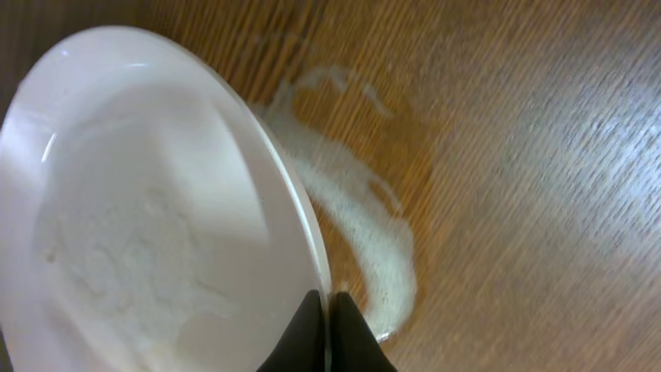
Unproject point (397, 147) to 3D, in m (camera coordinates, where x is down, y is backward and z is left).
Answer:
(-0.018, -0.163, -0.034)

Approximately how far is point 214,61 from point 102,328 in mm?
131

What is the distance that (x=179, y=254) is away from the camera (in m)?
0.12

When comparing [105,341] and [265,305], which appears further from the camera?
[105,341]

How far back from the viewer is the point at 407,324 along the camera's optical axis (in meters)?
0.18

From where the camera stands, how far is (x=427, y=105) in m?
0.16

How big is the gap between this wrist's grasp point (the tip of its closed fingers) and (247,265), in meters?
0.03

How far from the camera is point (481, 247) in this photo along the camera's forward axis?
16.5cm

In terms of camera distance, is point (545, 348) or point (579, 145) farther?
point (545, 348)

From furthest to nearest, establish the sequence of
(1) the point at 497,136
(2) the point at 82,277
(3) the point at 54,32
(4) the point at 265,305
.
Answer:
(3) the point at 54,32 → (1) the point at 497,136 → (2) the point at 82,277 → (4) the point at 265,305

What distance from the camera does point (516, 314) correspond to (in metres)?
0.17

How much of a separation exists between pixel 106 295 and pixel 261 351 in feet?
0.23

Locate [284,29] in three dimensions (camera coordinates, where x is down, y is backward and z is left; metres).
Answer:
(-0.075, -0.162, 0.021)

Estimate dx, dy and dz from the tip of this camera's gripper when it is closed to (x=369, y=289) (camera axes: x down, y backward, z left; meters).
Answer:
(0.022, -0.086, -0.023)

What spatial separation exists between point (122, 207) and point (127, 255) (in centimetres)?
1.9

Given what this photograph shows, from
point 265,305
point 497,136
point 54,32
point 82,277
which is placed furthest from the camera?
point 54,32

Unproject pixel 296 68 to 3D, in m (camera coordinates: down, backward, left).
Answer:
(-0.057, -0.165, 0.015)

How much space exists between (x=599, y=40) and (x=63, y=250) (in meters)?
0.24

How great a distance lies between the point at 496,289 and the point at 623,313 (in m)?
0.06

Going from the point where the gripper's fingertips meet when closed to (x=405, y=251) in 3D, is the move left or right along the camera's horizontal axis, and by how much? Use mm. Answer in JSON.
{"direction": "right", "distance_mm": 40}

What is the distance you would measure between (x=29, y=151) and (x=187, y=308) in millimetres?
88

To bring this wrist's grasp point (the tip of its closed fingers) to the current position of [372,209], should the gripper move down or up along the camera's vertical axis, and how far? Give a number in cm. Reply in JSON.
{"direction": "up", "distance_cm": 2.2}

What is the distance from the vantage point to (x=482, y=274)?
16.8cm

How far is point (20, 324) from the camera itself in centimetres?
13.9

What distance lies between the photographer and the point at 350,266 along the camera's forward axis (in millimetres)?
180

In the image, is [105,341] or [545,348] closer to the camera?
[105,341]

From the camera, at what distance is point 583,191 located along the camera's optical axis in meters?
0.15
